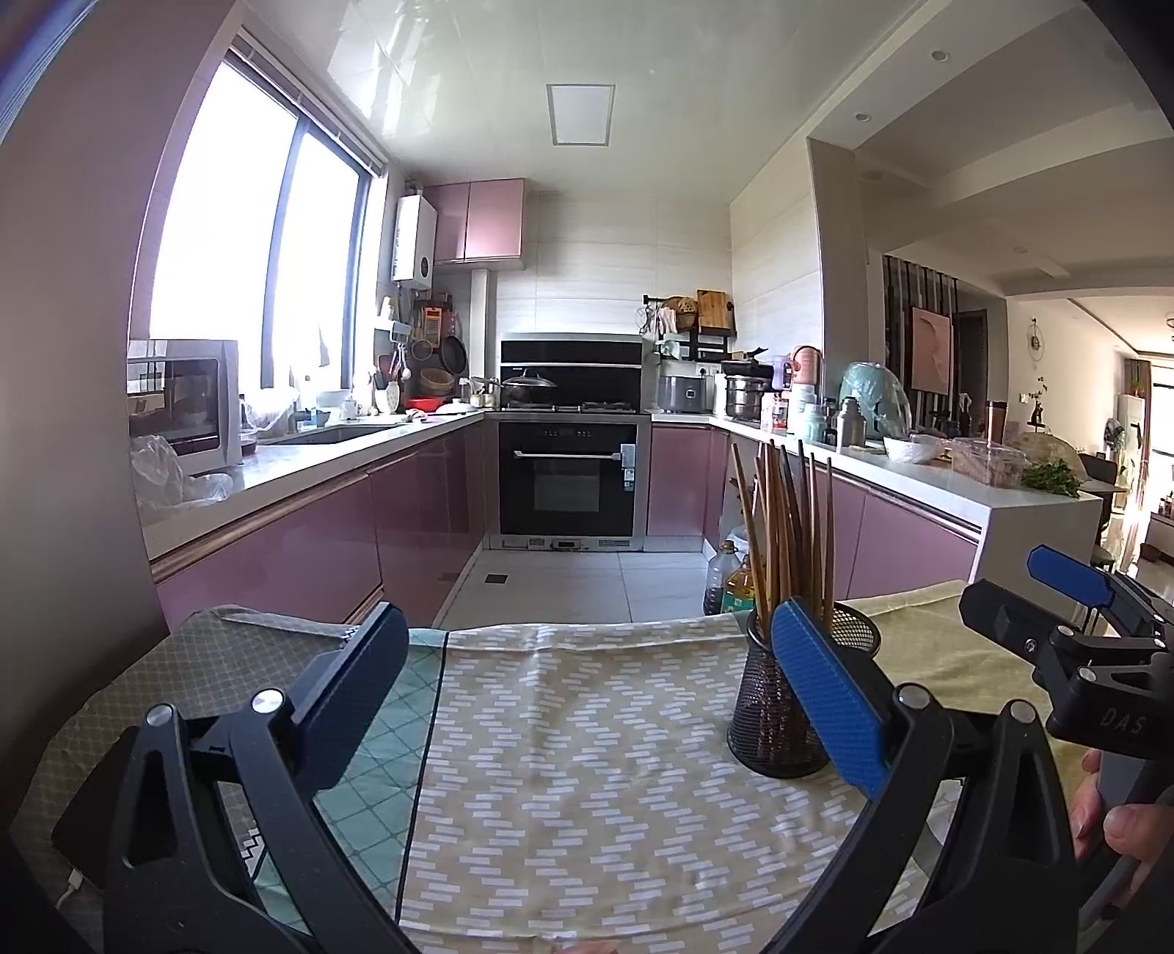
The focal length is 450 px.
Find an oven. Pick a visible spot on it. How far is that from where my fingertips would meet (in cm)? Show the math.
Where the fingertips would meet: pixel (588, 593), depth: about 13.1 cm
Oven: pixel (572, 475), depth: about 243.6 cm
Forward = object depth - fingertip depth = 243.6 - 13.1 = 230.5 cm
Right of the fingertips: about -9.2 cm
Down from the fingertips: about -3.6 cm
Distance = sqrt(forward^2 + right^2 + down^2) = sqrt(230.5^2 + (-9.2)^2 + (-3.6)^2) = 230.7 cm
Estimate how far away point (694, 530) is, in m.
2.523
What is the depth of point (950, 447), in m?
0.884
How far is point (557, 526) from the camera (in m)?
2.500
